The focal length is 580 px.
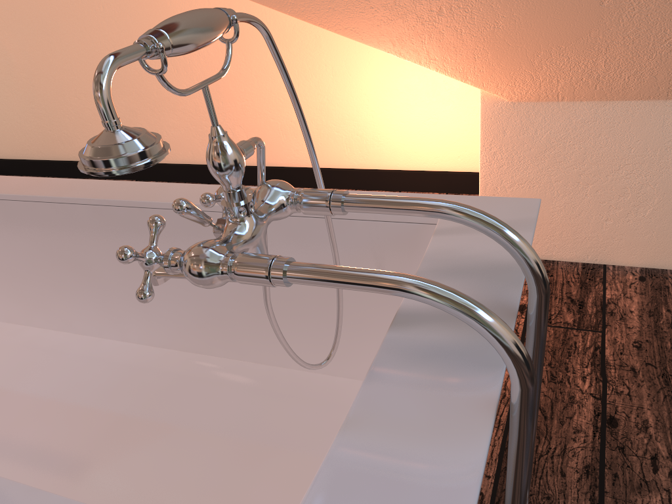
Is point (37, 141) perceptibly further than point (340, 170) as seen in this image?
Yes

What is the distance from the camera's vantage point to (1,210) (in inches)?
51.3

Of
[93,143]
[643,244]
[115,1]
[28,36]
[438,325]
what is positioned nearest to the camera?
[93,143]

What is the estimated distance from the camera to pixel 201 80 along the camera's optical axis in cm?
270

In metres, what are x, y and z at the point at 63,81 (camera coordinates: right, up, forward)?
(-1.40, 0.99, 2.98)

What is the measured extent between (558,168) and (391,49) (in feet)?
2.10

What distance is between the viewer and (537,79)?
1.61 meters

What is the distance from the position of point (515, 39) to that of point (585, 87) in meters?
0.27

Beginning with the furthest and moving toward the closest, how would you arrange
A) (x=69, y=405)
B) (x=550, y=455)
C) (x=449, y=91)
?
1. (x=449, y=91)
2. (x=550, y=455)
3. (x=69, y=405)

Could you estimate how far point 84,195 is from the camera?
1.20 meters

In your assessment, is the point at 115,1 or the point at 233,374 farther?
the point at 115,1

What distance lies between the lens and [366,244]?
101 centimetres

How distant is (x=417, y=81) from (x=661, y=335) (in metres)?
1.33

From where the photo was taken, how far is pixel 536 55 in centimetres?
152

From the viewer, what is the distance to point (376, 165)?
8.65 feet

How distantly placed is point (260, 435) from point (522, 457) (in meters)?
0.61

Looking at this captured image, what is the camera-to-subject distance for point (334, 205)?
0.66 meters

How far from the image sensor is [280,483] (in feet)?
3.26

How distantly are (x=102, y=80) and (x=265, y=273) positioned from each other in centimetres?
21

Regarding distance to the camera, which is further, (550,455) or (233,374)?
(550,455)

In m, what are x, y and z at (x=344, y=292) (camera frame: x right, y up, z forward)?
(0.02, -0.03, 1.09)

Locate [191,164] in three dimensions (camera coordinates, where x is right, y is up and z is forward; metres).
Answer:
(-0.75, 0.57, 3.01)

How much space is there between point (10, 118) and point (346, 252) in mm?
3024
